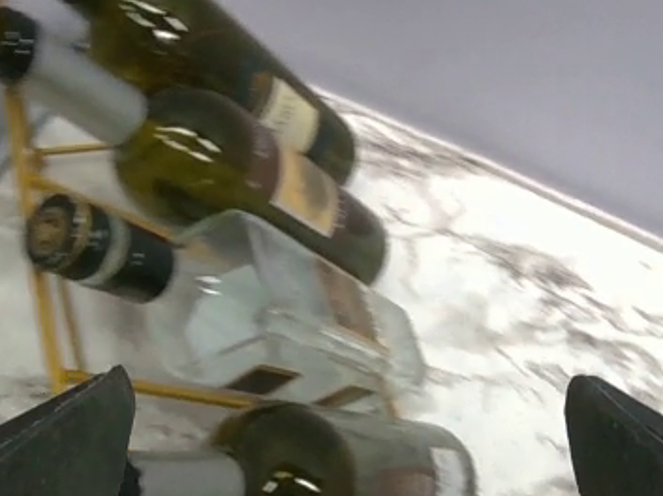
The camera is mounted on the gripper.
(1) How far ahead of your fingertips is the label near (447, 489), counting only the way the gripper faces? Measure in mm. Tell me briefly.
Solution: 93 millimetres along the approach axis.
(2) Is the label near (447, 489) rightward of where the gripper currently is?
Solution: yep
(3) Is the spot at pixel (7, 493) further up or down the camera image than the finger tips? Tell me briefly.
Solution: The spot at pixel (7, 493) is further down in the camera image.
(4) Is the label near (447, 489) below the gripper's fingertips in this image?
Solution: Yep.
